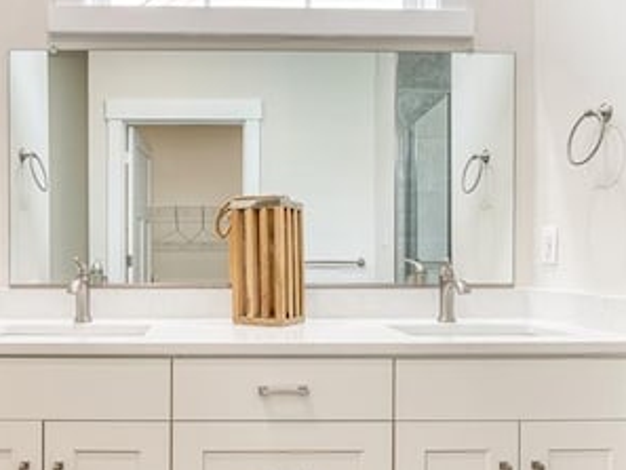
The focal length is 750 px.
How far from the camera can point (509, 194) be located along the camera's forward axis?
99.6 inches

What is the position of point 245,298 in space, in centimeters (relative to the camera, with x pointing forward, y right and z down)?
(226, -21, 19)

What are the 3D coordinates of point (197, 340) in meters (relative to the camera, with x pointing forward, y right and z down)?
(1.78, -0.28, 0.25)

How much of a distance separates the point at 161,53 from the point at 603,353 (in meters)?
1.54

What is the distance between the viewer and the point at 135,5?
93.9 inches

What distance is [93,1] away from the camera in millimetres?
2406

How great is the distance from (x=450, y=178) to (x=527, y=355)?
0.80 m

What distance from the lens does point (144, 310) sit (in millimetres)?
2348

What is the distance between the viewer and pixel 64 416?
66.4 inches

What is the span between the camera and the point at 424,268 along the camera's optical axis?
2.48 metres

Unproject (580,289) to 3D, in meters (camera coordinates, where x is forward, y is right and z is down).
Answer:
(2.24, 0.75, 0.16)

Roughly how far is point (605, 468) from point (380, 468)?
0.54 m

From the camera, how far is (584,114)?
7.26 feet

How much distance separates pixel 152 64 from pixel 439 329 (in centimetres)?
121

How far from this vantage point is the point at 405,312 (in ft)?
8.05

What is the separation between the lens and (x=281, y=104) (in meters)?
2.42

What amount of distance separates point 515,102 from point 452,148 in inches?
10.1

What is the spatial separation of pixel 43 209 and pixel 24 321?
360 millimetres
